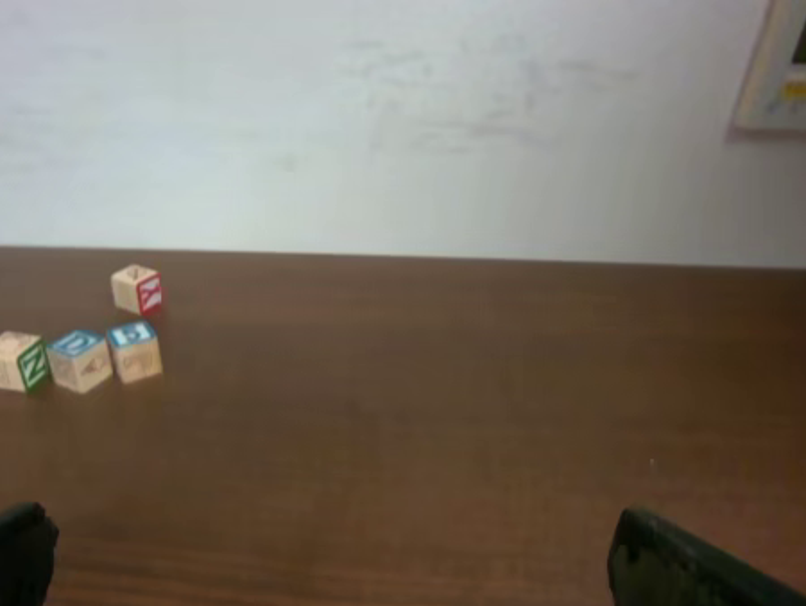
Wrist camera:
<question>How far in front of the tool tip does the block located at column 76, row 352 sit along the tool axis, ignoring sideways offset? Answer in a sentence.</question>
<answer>For the fingertips to be even with the block located at column 76, row 352, the arm must advance 28.2 cm.</answer>
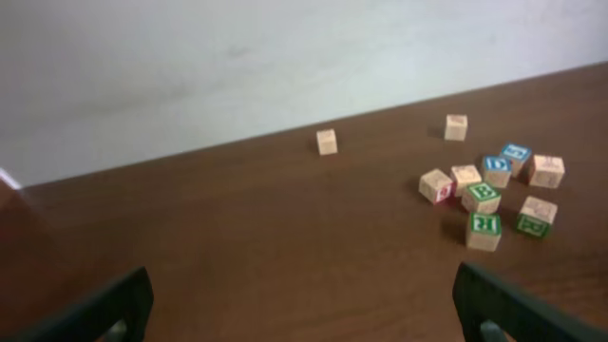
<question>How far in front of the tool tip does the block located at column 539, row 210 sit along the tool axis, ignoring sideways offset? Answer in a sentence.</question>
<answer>For the fingertips to be even with the block located at column 539, row 210, the arm must advance 22.2 cm.</answer>
